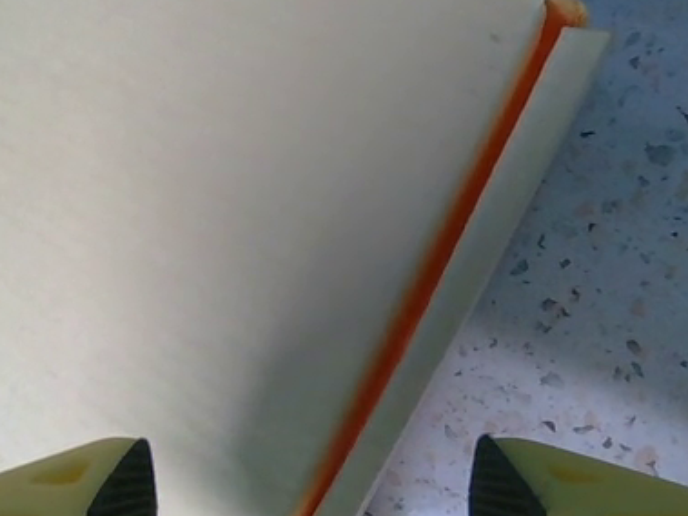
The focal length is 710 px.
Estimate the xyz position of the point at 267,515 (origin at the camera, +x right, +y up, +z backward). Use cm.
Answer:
(-1.1, -3.8, -10.7)

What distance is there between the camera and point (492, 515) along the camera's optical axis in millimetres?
87

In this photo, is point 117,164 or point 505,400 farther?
point 505,400

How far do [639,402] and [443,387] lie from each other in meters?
0.03

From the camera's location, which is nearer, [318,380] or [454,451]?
[318,380]

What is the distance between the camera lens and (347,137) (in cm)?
9.8

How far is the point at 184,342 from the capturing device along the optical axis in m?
0.11

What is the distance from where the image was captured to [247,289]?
10.4cm

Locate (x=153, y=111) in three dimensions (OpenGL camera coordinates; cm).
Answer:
(-3.0, 2.3, -10.8)

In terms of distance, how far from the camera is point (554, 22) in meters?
0.09

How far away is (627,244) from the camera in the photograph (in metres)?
0.12

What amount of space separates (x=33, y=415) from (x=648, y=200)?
0.11 m

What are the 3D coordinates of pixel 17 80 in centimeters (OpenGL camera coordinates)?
(-5.6, 3.0, -11.6)

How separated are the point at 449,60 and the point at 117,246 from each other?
58 millimetres

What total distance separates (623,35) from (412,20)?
47 millimetres

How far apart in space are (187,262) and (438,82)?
0.04 m

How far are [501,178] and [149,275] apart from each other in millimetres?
55

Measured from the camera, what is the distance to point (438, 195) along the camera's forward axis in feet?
0.31

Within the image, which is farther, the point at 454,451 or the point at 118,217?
the point at 454,451

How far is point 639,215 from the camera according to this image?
12.3 centimetres

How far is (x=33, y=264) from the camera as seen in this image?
0.12 m
